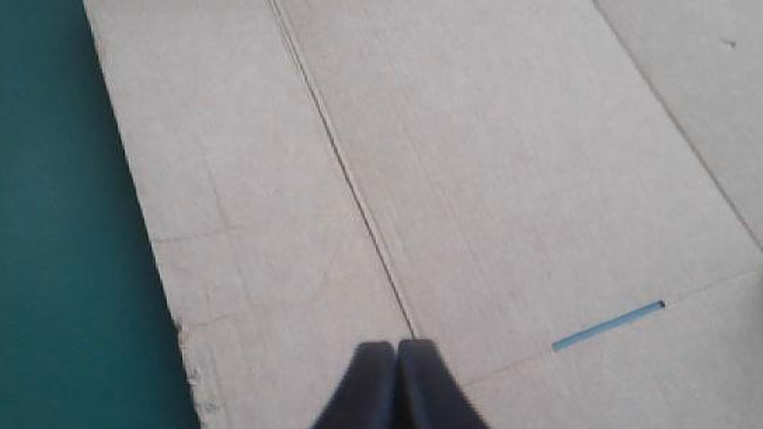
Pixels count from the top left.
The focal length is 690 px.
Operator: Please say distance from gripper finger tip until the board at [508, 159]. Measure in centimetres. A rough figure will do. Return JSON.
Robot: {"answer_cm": 25}
